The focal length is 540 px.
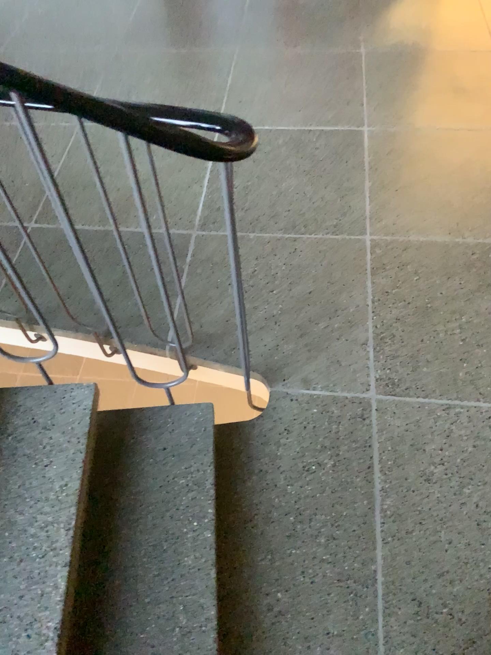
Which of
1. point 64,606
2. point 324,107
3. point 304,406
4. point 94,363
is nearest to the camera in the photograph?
point 64,606

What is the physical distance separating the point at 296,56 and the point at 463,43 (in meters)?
0.89

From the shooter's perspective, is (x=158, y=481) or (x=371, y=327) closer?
(x=158, y=481)

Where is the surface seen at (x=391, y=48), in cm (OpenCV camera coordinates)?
(78, -145, 288)

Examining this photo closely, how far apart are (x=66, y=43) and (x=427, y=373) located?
275 cm

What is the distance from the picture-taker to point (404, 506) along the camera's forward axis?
4.80 ft

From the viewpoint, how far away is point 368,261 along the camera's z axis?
2006 millimetres

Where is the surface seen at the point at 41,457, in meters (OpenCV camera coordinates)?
(-0.48, 0.33, 1.29)

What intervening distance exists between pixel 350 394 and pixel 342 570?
512mm

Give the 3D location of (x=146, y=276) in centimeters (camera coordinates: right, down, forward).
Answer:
(-32, -14, 175)

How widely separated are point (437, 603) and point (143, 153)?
157 cm

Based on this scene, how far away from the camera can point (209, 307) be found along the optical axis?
1934 mm

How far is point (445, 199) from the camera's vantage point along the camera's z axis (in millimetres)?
2174

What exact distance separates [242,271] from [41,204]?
76cm

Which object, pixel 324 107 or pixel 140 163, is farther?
pixel 324 107

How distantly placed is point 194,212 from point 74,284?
623 millimetres

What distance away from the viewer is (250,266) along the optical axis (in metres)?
2.03

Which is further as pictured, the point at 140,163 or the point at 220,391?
the point at 140,163

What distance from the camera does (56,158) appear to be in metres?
1.93

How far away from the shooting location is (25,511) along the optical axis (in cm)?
121

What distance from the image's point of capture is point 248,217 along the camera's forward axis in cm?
218

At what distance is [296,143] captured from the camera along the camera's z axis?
2.45m

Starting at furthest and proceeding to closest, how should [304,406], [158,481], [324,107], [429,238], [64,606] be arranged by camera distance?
[324,107], [429,238], [304,406], [158,481], [64,606]
